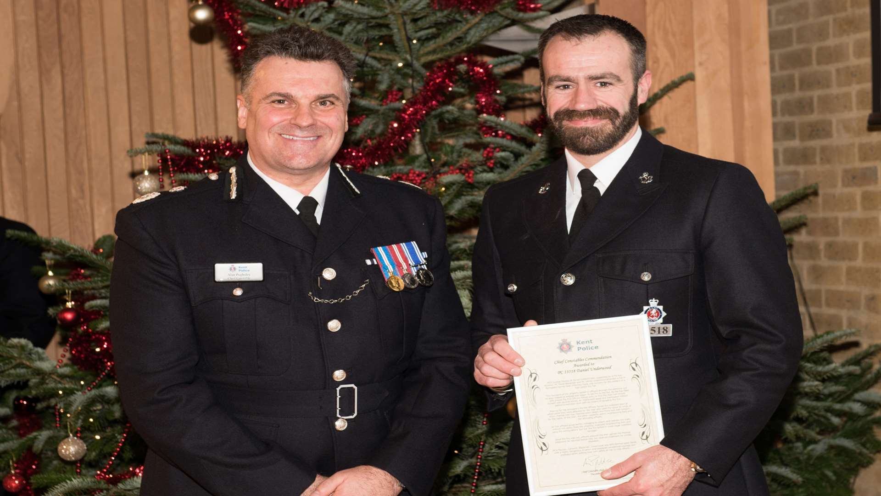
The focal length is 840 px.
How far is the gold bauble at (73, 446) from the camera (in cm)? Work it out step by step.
Edge pixels: (56, 448), (86, 448)
True size ≈ 11.9 cm
Apparent size = 86 − 56 = 30 px
Distance = focal length × true size ÷ apparent size = 840 × 11.9 ÷ 30 = 333.2 cm
